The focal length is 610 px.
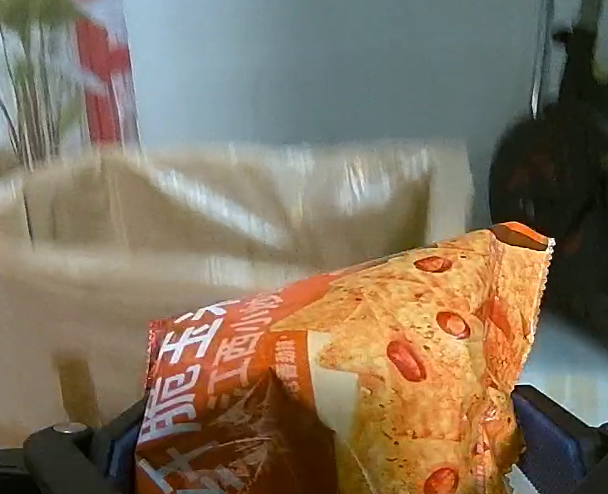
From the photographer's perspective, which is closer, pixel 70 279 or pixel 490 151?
pixel 70 279

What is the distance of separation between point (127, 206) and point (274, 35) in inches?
37.23

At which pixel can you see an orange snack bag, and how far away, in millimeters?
(350, 410), 97 millimeters

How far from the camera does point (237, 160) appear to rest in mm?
448

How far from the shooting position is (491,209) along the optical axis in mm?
1597

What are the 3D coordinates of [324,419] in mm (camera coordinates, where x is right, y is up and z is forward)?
(3, -28, 97)

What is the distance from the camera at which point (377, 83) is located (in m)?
1.451

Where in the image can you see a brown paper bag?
(184, 260)

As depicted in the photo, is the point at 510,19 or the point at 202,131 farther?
the point at 510,19

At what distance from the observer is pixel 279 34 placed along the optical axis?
1322 millimetres

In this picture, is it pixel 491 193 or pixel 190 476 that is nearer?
pixel 190 476

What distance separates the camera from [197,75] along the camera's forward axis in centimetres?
127.5

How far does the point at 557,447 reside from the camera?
0.323ft

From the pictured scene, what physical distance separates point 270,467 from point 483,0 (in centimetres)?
161.6

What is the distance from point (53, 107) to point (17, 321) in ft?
2.018

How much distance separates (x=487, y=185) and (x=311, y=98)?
552 mm

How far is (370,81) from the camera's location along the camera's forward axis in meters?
1.444

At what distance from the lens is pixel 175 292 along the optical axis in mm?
255

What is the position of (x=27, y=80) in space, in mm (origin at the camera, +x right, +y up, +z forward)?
(-388, 230, 782)
